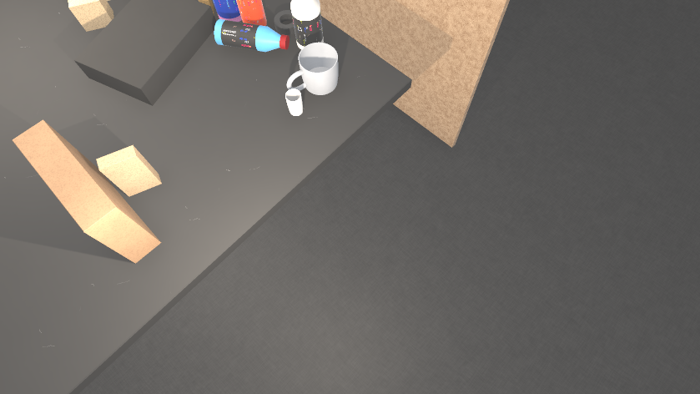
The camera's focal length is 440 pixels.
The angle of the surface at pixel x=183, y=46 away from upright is 1°.
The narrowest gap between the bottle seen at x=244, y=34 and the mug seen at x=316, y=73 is 0.07m.
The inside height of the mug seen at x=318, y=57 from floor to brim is 0.07m.
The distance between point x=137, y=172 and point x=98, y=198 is 0.14m.
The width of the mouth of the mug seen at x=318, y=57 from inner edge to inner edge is 0.08m.
